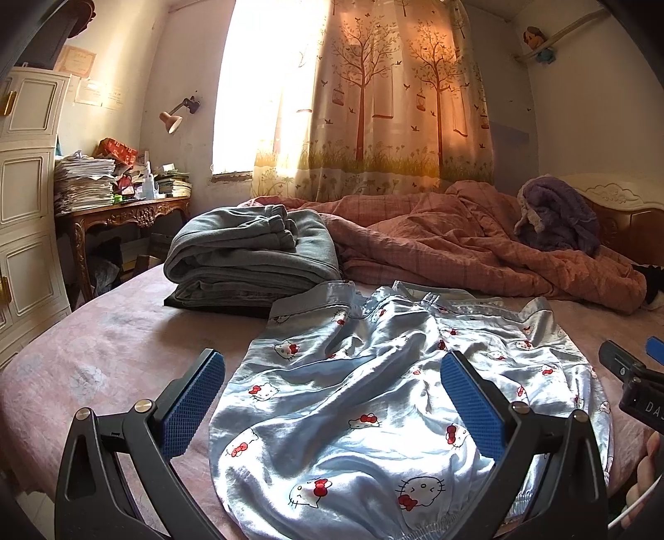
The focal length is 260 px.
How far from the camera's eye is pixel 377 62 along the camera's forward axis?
1.116m

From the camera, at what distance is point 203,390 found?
86 mm

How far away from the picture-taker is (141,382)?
21.5 cm

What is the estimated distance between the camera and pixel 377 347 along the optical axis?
29.4 centimetres

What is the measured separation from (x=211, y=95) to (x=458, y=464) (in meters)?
1.920

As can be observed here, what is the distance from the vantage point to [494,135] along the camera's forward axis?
4.101 feet

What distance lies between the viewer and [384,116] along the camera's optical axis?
3.996ft

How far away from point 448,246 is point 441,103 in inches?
48.37

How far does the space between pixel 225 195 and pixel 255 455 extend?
155.3 cm

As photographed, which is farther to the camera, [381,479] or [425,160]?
[425,160]

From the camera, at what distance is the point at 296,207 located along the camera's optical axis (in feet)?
3.783

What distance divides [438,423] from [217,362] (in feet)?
0.654

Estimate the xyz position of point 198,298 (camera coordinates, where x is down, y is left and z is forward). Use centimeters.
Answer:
(3.6, 22.5, 39.4)

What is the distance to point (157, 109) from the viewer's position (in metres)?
1.220

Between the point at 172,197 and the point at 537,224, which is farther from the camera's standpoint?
the point at 172,197

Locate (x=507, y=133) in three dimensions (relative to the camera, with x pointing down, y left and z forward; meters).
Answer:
(-0.999, -1.229, 1.243)

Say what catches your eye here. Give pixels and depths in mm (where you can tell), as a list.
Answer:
- pants (374, 399): 228 mm
- pink bed (103, 352)
- rumpled quilt (477, 236)

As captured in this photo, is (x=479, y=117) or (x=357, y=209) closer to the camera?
(x=357, y=209)
